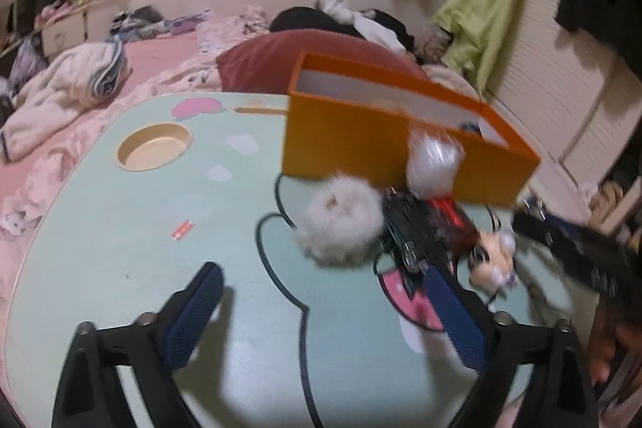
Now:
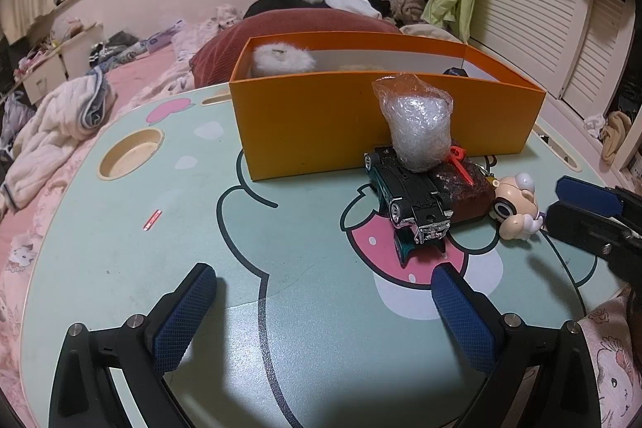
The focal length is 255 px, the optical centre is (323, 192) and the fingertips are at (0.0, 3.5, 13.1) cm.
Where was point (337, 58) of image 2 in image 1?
[373, 92]
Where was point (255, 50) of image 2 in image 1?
[307, 68]
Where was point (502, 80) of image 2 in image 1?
[508, 142]
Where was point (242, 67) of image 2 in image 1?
[296, 81]
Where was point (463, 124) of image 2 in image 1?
[466, 175]
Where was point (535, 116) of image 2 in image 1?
[527, 178]
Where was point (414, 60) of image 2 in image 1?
[437, 108]
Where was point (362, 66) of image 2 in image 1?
[393, 103]
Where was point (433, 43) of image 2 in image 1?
[457, 97]
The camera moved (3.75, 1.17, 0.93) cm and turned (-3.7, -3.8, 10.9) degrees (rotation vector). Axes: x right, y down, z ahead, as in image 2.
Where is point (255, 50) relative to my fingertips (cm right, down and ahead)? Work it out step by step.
Same point in image 1: (307, 68)
Lens distortion: too large to triangulate
Depth by eye ≈ 19.3 cm
Right of the camera ≈ -5.9 cm
Down from the camera ≈ -12.4 cm
Offset = (right, down, depth) - fingertips = (-5.9, -12.4, 19.3) - (0.0, 3.5, 13.1) = (-5.9, -15.9, 6.2) cm
Would closing now pinch that exact spot? no
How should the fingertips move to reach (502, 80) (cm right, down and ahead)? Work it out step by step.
Same point in image 1: (508, 142)
Lens distortion: too large to triangulate
Depth by eye ≈ 18.9 cm
Right of the camera ≈ 17.8 cm
Down from the camera ≈ -11.2 cm
Offset = (right, down, depth) - fingertips = (17.8, -11.2, 18.9) - (0.0, 3.5, 13.1) = (17.8, -14.7, 5.8) cm
Would closing now pinch that exact spot? no
